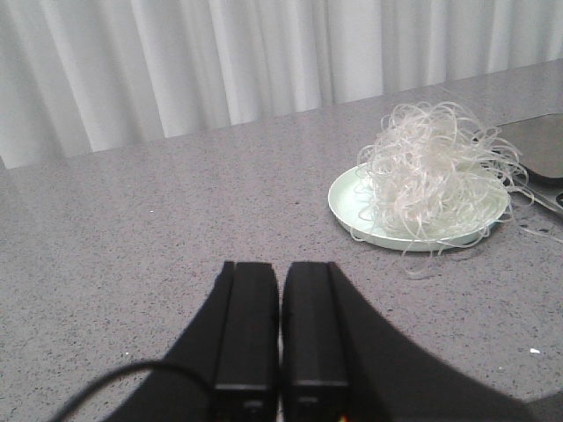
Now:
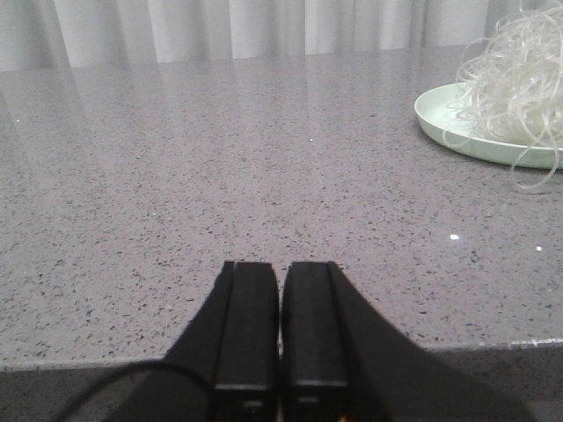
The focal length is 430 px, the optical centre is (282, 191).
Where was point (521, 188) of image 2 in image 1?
[412, 275]
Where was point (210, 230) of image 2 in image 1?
hidden
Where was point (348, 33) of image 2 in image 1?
[265, 103]
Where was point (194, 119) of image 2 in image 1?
[142, 231]
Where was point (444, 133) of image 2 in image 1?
[351, 229]
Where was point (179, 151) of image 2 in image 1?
[136, 276]
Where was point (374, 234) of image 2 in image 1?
hidden
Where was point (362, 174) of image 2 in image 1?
hidden
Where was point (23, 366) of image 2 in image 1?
out of view
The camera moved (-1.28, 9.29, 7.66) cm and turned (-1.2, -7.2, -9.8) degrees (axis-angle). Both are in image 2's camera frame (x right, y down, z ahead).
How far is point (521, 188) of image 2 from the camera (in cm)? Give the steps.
Match in image 1: (412, 275)
Lens distortion: small
Corrected for the turn = (412, 275) rotated by (1.2, 7.2, 9.8) degrees = (456, 296)
Disparity in y = 296 - 188 = 108 px
Pixels from centre = 296 - 191 = 105 px
Depth = (focal length * move down - pixels from centre * move ahead) / disparity = (430 * 9.29 - 105 * 7.66) / 108 = (3994.7 - 804.3) / 108 = 3190.4 / 108 = 29.5 cm
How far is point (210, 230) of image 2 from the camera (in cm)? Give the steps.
Match in image 1: hidden, so can't triangulate
Depth ~ 27.4 cm
